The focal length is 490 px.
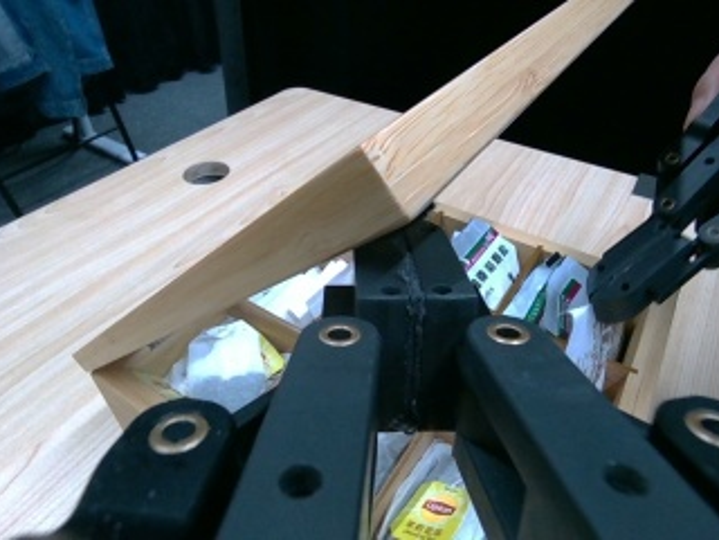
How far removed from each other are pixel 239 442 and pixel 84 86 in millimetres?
1737

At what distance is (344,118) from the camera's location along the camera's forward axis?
2.052 ft

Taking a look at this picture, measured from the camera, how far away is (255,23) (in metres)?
1.31

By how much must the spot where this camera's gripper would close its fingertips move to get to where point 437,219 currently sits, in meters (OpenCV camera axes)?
(0.051, -0.032, 0.241)

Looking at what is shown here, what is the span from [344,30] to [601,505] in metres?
1.22

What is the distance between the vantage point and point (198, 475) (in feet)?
0.17

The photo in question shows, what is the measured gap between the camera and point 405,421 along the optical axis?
90 millimetres

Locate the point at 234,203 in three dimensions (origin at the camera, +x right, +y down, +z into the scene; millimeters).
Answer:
(-123, -65, 482)

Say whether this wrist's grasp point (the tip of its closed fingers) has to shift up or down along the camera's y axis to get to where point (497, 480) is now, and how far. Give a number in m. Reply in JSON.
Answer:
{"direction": "down", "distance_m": 0.037}

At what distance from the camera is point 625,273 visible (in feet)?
0.59

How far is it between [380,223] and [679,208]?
0.15 meters

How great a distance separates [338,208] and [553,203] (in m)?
0.44

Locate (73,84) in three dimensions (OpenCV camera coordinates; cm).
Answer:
(-78.9, -51.1, 133.4)

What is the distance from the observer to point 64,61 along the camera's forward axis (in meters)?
1.30

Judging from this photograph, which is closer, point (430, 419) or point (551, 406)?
point (551, 406)

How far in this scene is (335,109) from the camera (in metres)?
0.65

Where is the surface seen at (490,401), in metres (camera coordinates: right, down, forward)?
(0.019, 0.019, 0.069)

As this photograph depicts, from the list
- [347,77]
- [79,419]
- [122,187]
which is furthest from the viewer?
[347,77]

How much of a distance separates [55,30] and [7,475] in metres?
1.37

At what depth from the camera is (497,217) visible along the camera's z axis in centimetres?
46.1

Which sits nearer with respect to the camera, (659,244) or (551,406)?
(551,406)

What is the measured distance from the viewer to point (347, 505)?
0.157 feet

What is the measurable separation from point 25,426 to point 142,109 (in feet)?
7.68

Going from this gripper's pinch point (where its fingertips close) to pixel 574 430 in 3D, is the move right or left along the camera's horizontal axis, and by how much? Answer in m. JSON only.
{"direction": "right", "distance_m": 0.021}

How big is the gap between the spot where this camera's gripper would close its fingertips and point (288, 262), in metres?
0.02

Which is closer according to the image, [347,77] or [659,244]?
[659,244]

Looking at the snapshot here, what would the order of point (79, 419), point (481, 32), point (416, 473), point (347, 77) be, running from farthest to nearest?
1. point (347, 77)
2. point (481, 32)
3. point (79, 419)
4. point (416, 473)
